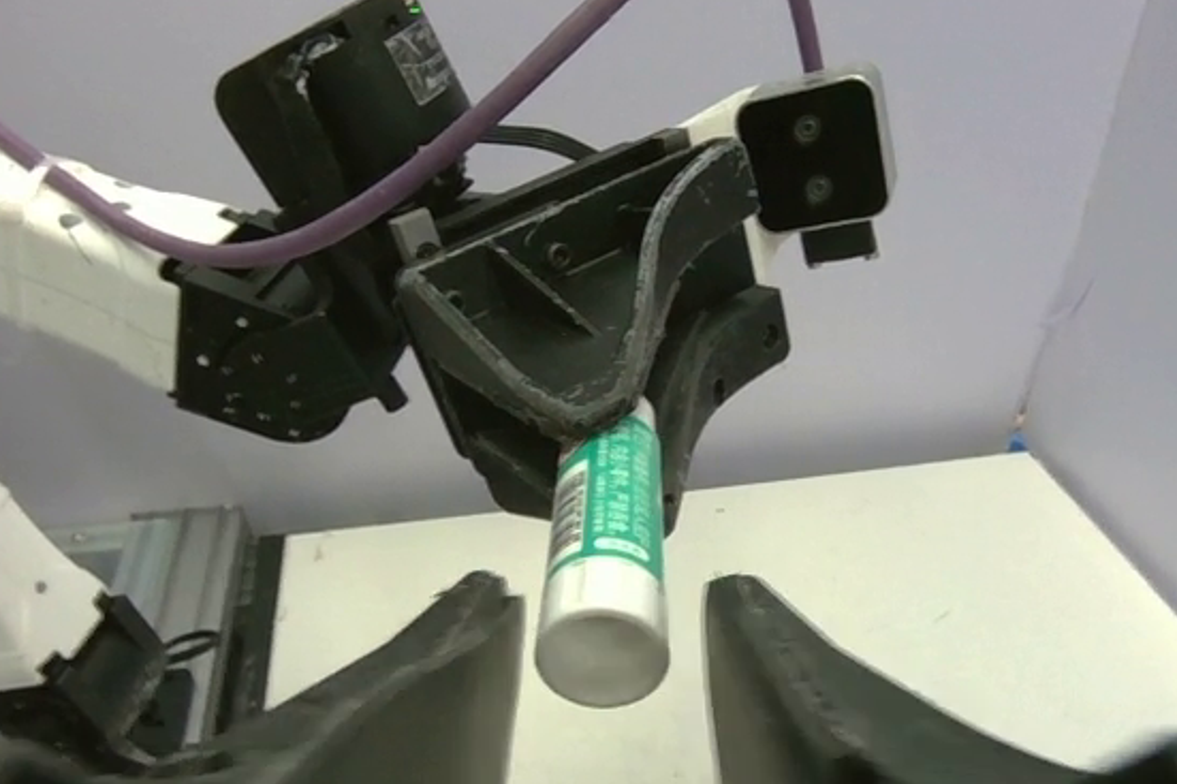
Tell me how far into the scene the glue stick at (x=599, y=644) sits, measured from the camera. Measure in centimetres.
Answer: 13.0 cm.
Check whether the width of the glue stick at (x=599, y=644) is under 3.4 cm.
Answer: Yes.
